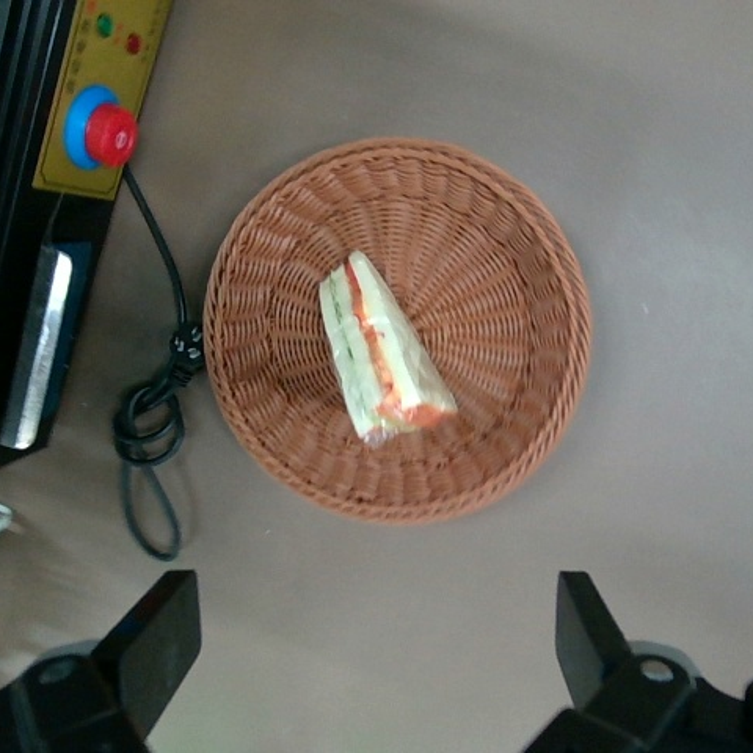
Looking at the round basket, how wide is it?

11.5 inches

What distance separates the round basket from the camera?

18.7 inches

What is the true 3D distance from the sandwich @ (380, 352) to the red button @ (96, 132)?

9.8 inches

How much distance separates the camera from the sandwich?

16.3 inches

